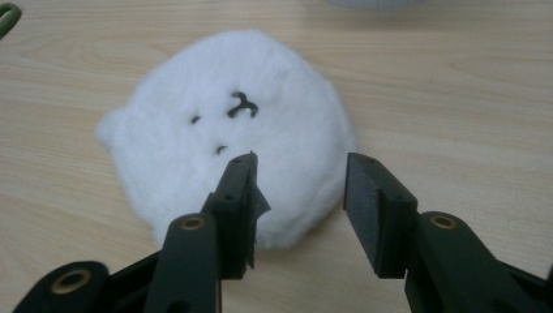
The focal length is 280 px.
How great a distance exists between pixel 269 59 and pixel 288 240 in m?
0.104

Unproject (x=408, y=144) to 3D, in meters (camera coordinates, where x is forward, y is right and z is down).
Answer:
(0.158, 0.074, -0.007)

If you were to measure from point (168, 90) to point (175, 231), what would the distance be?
0.439 ft

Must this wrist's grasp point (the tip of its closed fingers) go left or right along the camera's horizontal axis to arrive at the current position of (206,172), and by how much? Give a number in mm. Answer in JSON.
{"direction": "left", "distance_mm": 44}

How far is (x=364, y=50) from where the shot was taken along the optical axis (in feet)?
0.629

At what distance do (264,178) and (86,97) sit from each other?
0.626 ft

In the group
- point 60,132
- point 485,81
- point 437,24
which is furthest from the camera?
point 60,132

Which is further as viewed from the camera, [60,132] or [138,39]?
[138,39]

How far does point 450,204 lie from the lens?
0.460ft

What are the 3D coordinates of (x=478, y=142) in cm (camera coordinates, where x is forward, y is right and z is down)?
(14.9, 10.7, -0.7)

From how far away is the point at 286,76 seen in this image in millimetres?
163

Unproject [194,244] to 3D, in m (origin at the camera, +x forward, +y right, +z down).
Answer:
(0.060, -0.017, 0.019)

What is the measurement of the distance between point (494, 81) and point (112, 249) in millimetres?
247

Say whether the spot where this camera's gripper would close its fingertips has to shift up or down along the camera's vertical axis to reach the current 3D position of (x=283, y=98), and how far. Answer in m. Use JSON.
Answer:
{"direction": "up", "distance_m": 0.039}

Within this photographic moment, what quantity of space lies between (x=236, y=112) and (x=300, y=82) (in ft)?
0.131

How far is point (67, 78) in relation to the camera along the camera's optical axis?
25.5 cm

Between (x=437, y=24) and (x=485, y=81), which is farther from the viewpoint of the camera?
(x=437, y=24)

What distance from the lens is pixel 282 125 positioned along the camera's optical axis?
0.502ft

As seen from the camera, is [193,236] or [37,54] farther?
[37,54]

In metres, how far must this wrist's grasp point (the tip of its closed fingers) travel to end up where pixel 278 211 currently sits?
0.032

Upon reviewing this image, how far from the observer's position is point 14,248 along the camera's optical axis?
0.621ft

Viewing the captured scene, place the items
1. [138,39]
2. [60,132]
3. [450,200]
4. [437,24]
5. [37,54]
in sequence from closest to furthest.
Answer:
[450,200] → [437,24] → [60,132] → [138,39] → [37,54]

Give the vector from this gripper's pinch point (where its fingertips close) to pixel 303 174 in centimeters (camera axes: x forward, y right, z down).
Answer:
(2.8, 0.5, 0.2)

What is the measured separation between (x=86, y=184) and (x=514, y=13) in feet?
0.997

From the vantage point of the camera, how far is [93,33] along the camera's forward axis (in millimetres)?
276

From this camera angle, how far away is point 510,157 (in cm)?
14.3

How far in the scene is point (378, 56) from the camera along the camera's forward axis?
186 millimetres
